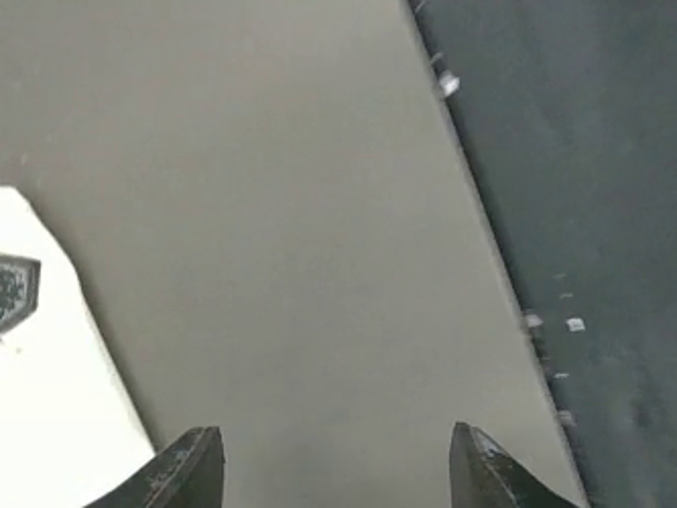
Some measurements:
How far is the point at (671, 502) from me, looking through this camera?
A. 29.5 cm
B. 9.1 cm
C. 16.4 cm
C. 16.4 cm
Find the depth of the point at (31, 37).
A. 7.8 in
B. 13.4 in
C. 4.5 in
A. 7.8 in
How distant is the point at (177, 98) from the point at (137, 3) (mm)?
24 mm.
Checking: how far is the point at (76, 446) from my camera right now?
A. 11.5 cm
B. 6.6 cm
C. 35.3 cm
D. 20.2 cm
D. 20.2 cm
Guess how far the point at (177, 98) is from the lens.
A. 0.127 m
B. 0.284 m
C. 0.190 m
C. 0.190 m
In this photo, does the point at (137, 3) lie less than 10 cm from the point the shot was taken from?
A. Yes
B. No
B. No
